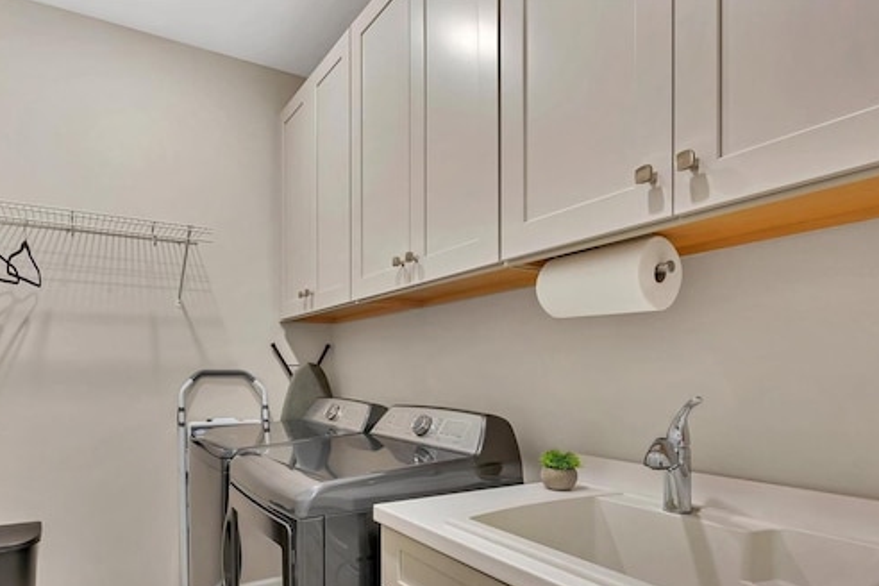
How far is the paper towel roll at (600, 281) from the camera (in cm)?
115.7
